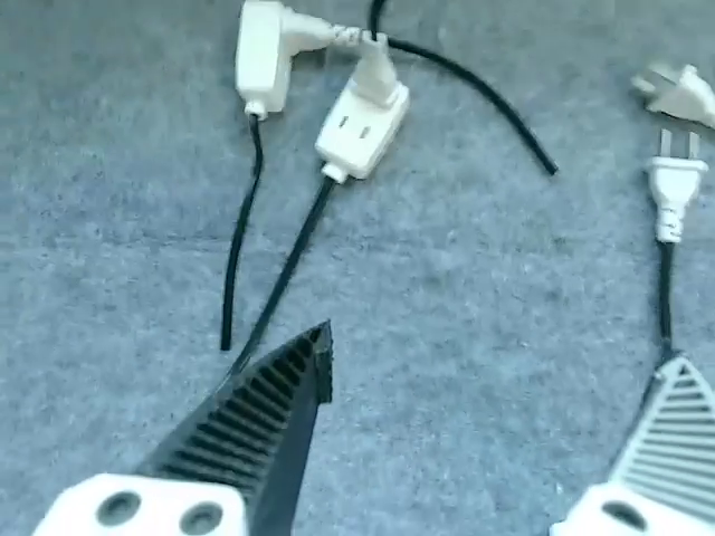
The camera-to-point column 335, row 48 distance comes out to two hundred seventy millimetres.
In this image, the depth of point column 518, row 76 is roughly two hundred fifty-eight millimetres.
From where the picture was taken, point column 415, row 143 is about two hundred fifty-nine millimetres away.
